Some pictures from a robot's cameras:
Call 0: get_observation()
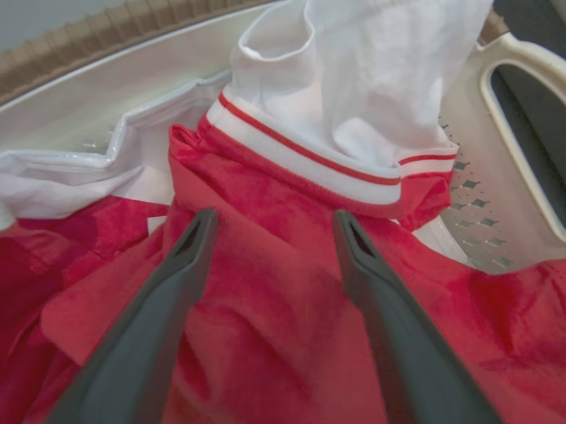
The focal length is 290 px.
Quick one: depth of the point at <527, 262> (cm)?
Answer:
16.3
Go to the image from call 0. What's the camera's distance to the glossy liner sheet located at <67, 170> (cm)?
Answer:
11.9
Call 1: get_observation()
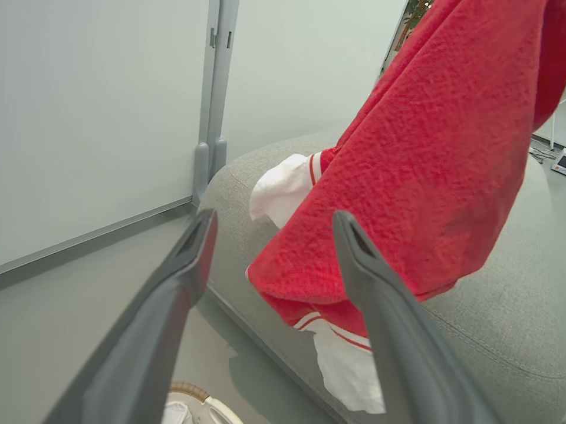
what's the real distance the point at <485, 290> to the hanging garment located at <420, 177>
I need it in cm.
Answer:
22.5
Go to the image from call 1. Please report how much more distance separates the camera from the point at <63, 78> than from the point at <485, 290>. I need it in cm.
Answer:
8.2
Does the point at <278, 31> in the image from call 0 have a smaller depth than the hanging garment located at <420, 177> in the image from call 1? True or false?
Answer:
True
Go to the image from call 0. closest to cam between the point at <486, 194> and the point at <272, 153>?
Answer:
point at <272, 153>
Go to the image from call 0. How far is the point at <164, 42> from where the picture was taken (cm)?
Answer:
10.7
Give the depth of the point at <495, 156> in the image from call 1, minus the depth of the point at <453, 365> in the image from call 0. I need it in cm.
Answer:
13.8
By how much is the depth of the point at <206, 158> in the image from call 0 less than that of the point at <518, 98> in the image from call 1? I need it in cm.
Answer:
4.4
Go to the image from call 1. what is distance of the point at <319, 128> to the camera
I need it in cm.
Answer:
122.3
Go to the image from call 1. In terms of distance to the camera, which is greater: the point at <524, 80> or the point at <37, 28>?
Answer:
point at <37, 28>
